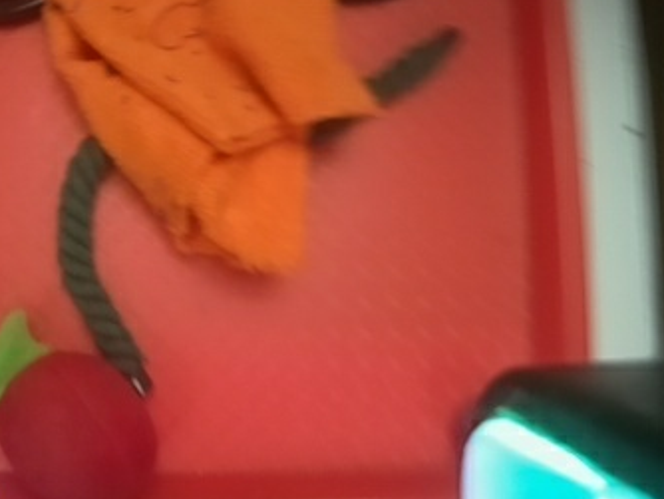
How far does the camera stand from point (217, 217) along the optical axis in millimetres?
205

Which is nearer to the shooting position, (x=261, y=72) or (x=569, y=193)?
(x=261, y=72)

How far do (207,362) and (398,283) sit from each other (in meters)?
0.078

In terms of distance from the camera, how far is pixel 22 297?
22.7 cm

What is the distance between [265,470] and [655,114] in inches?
8.29

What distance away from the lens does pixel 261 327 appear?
24.2 cm

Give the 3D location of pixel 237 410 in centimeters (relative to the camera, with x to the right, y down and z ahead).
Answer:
(-3.4, 5.9, 23.8)

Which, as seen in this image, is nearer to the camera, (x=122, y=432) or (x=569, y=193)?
(x=122, y=432)

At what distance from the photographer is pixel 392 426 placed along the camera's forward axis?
25.0 centimetres

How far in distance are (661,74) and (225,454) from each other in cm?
23.1

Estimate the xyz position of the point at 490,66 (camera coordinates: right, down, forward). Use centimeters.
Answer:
(6.3, -7.2, 26.8)

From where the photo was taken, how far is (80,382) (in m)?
0.204

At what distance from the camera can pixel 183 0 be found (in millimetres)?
219

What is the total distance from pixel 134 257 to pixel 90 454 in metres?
0.072

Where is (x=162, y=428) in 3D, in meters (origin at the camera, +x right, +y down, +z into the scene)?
(-0.061, 0.065, 0.233)

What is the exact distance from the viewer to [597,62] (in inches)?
10.87

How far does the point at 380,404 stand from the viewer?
0.818 ft

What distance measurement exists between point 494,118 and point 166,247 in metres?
0.137

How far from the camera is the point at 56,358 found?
208 millimetres

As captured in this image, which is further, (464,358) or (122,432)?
(464,358)

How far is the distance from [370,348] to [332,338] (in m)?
0.015
